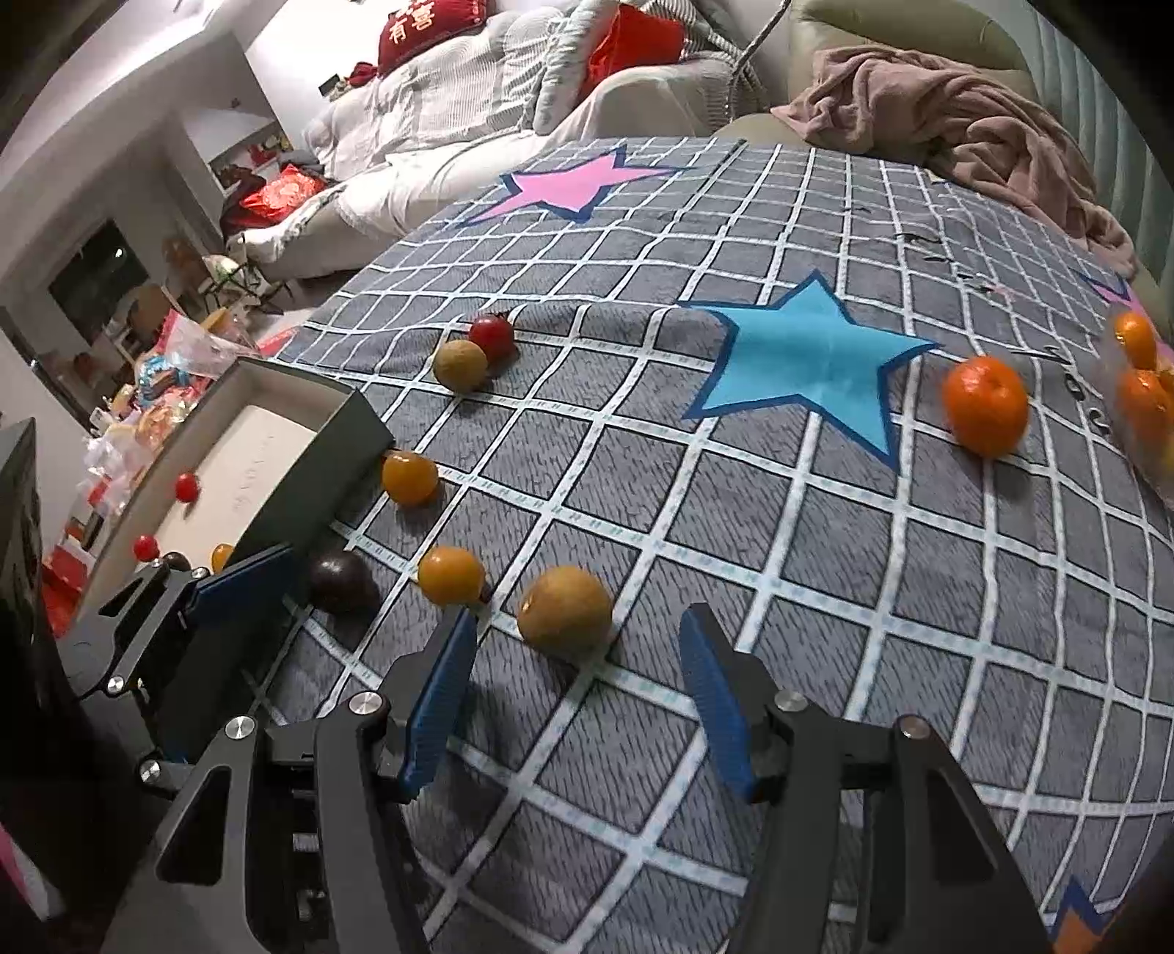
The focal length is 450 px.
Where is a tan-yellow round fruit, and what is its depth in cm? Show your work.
Position in the image: (564, 608)
Endpoints: (523, 595), (609, 631)
Span in the image = sqrt((609 - 523)^2 + (631 - 595)^2) = 93 px
Actual span: about 2.6 cm
Depth = focal length * actual span / span in the image = 450 * 2.6 / 93 = 12.6 cm
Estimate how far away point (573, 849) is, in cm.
9.8
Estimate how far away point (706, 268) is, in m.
0.222
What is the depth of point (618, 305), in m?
0.204
